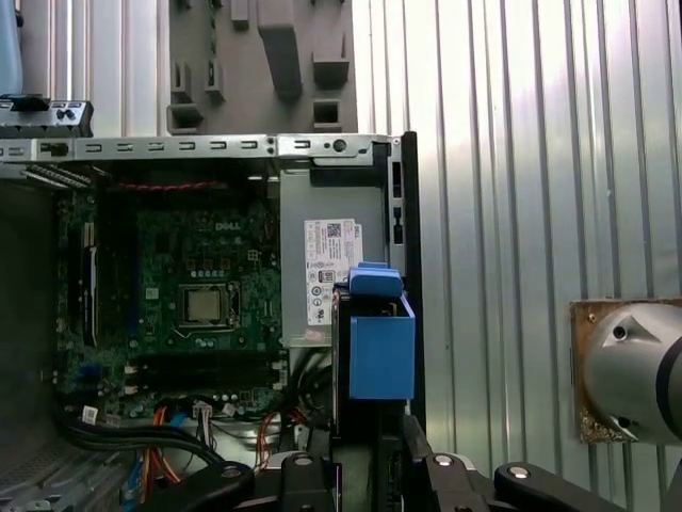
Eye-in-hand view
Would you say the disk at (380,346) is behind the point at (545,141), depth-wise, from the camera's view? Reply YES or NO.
NO
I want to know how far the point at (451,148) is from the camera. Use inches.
I'd estimate 18.9 in.
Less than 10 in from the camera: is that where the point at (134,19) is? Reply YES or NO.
NO
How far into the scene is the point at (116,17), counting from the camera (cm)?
Roughly 47.3 cm.
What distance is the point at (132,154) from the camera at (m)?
Close to 0.295 m.
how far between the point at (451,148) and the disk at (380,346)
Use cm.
Roughly 39.9 cm.
